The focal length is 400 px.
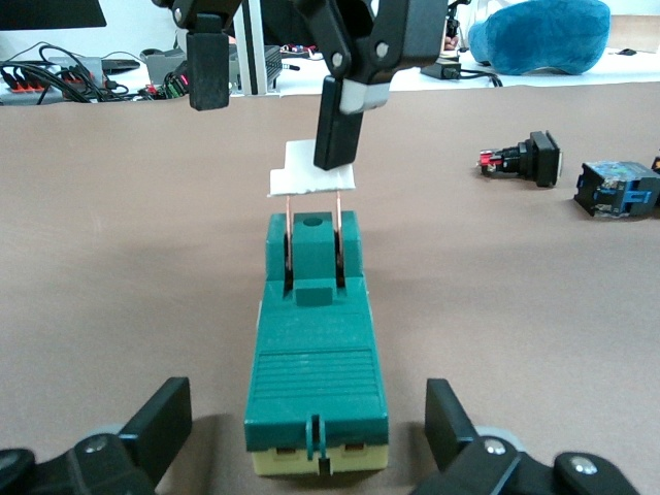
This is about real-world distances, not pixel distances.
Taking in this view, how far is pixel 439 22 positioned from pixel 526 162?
220 millimetres

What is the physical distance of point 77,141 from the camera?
0.458m

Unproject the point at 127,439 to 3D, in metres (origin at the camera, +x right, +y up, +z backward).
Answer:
(-0.059, -0.054, -0.114)

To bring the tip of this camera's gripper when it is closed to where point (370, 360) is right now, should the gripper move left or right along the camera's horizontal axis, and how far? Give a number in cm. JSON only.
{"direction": "right", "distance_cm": 2.3}

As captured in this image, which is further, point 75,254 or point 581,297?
point 75,254

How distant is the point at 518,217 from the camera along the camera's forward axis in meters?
0.284

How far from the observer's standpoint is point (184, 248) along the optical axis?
10.08 inches

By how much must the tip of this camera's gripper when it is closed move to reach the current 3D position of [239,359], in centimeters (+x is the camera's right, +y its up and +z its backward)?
(-3.1, 1.5, -1.1)

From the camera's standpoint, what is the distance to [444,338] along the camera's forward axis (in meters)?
0.184

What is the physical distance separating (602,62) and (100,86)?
1158 mm

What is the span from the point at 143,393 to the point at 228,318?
51 millimetres

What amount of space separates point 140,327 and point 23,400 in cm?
5.2

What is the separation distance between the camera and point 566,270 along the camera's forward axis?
0.746ft

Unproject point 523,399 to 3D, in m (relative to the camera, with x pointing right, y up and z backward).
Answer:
(0.074, -0.057, -0.154)

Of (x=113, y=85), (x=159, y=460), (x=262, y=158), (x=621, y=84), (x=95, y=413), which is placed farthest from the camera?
(x=113, y=85)

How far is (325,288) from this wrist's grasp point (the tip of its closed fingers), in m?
0.049

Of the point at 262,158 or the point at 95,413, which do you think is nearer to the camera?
the point at 95,413

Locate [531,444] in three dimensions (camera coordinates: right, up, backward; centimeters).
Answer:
(6.9, -6.8, -13.9)

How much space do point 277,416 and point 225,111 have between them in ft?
1.735

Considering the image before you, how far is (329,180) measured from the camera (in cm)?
18.6

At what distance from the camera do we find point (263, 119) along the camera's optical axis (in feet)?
1.739

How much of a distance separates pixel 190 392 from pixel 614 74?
1.059 meters

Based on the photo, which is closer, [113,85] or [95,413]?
[95,413]

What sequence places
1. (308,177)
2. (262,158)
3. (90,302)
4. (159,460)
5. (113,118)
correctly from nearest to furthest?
(159,460) → (308,177) → (90,302) → (262,158) → (113,118)

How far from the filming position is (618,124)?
1.581 ft

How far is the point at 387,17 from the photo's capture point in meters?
0.148

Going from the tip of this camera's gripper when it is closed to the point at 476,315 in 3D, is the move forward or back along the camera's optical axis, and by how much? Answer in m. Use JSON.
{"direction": "forward", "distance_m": 0.033}
